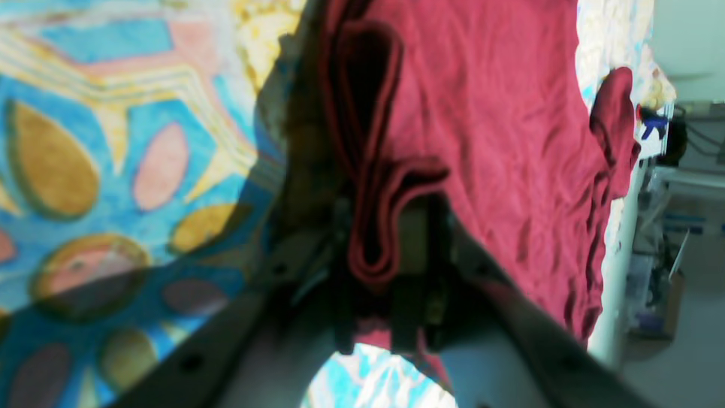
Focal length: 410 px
farther of the point at x=654, y=81 and the point at x=335, y=57 - the point at x=654, y=81
extra depth of the point at x=270, y=200 over the point at x=523, y=315 - 2.9 inches
lens-to-point at x=663, y=78 distance - 30.2 inches
measured depth of the point at x=179, y=355 - 2.6 inches
true distance the point at x=523, y=315 to the point at x=179, y=355 - 2.4 inches
viewer distance to the point at x=339, y=84 - 5.5 inches
the point at x=335, y=57 to the point at x=339, y=84 dist - 0.4 inches
